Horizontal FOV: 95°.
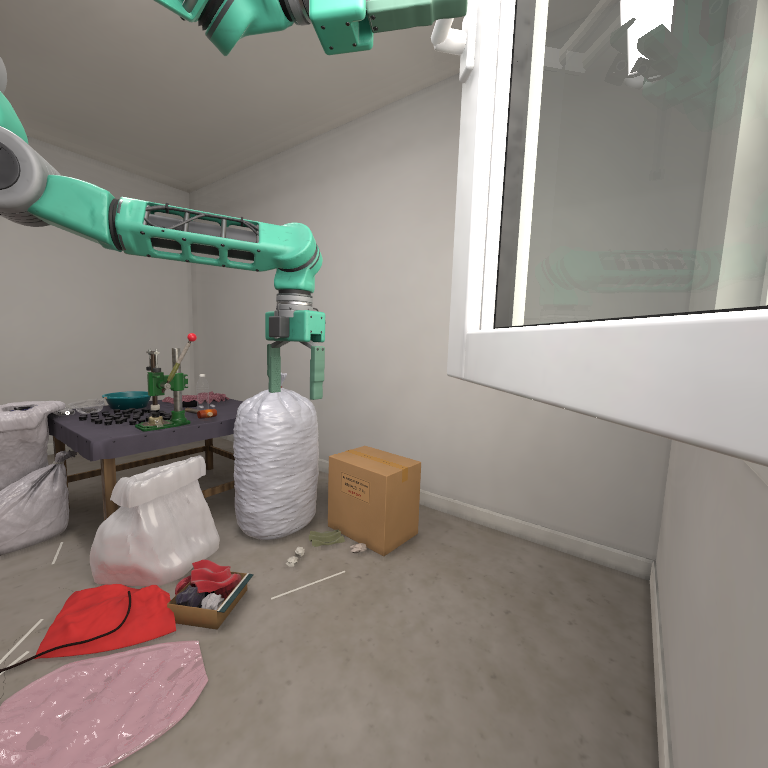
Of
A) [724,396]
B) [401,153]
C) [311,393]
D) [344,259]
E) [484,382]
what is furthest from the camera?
[344,259]

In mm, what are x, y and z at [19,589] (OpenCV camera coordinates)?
(-1508, 850, 1457)

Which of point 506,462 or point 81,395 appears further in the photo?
point 81,395

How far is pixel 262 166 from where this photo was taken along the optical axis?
3058mm

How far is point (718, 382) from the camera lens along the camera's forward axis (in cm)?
15.2

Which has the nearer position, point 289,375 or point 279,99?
point 279,99

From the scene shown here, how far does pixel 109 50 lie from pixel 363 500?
2.80 metres

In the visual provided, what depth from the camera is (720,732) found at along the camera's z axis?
0.54 metres

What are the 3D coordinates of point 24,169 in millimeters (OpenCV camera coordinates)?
(-454, -271, 444)

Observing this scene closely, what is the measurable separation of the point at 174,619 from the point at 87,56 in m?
2.92

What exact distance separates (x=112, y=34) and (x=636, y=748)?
11.776 ft

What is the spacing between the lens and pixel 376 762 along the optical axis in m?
0.90

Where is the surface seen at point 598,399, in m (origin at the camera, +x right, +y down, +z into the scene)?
(0.133, 0.010, 0.219)

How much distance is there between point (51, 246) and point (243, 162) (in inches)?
69.19

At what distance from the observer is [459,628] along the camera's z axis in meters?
1.33

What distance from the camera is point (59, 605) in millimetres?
1379

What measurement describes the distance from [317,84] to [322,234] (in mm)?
881

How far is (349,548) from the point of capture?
182.4 cm

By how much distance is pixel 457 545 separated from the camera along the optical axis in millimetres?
1884

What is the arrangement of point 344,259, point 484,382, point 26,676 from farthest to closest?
point 344,259, point 26,676, point 484,382

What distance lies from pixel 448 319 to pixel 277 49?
1.71 meters

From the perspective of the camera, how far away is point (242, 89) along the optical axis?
219.2cm
